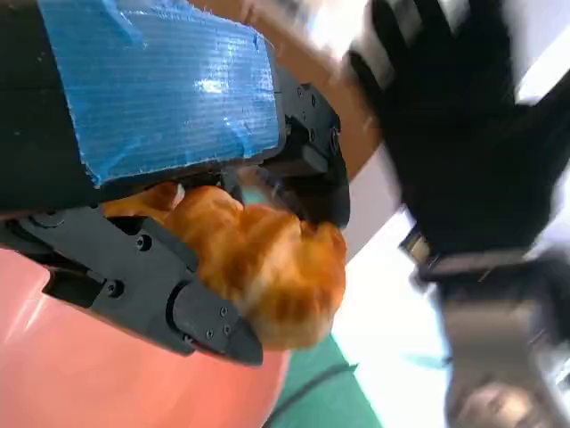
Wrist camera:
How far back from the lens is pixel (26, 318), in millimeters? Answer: I'd estimate 222 millimeters.
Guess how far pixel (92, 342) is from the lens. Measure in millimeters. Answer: 235 millimeters from the camera.
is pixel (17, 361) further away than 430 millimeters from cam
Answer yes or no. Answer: No
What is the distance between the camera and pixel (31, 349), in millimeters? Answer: The depth is 213 millimeters.
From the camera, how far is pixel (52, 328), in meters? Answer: That's 0.228 meters.
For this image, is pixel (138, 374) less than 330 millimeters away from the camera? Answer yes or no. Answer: Yes
